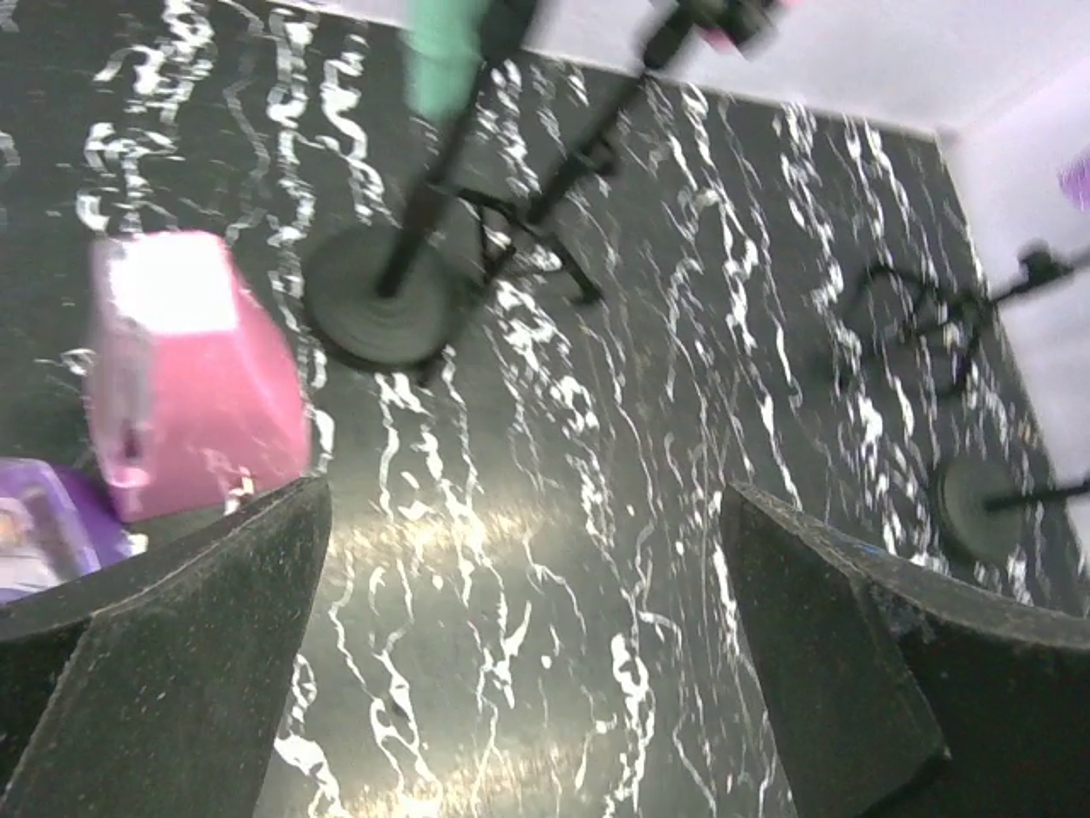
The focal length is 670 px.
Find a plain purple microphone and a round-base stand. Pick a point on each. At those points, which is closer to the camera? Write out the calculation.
Plain purple microphone: pixel (1080, 195), depth ≈ 52.1 cm
Round-base stand: pixel (981, 535), depth ≈ 61.8 cm
Compare the depths: 52.1 < 61.8
Answer: plain purple microphone
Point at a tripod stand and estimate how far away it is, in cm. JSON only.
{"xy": [937, 297], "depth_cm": 61.3}
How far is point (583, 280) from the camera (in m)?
0.505
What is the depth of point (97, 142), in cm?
42.4
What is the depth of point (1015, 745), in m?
0.060
